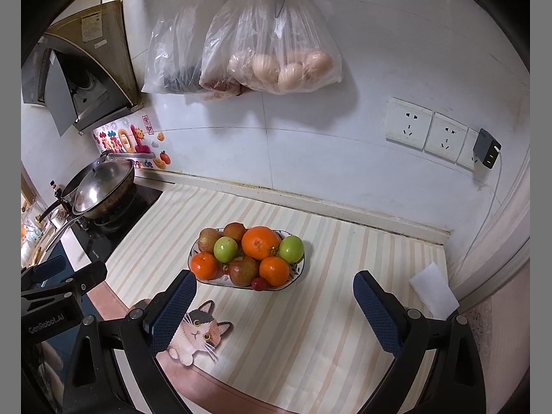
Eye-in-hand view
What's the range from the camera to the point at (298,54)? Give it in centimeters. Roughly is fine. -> Roughly 22 cm.
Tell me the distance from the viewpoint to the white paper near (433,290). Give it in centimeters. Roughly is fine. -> Close to 33 cm.
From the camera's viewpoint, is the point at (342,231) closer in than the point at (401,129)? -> no
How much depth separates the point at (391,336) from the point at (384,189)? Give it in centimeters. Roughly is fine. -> Close to 35 cm.
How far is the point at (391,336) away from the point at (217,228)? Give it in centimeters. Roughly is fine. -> approx 53 cm
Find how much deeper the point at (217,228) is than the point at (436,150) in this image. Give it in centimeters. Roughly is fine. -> 26 cm more distance.
